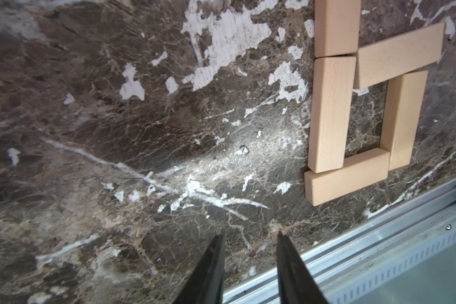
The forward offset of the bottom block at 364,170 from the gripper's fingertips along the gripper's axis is 3.5 in.
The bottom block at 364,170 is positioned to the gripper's right.
